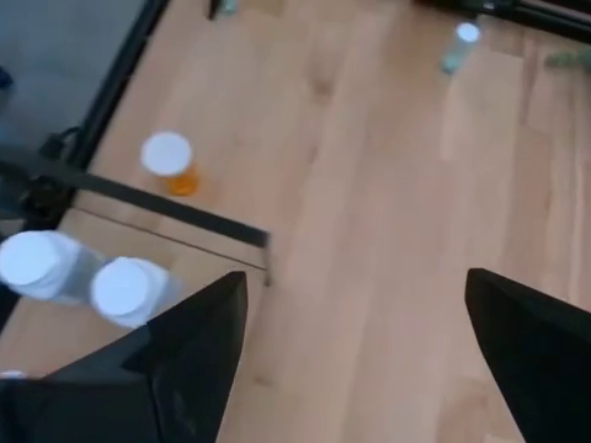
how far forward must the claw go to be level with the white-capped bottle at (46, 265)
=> 15.4 centimeters
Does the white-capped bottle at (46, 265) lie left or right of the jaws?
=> Left
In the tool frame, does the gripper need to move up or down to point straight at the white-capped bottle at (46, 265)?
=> Down
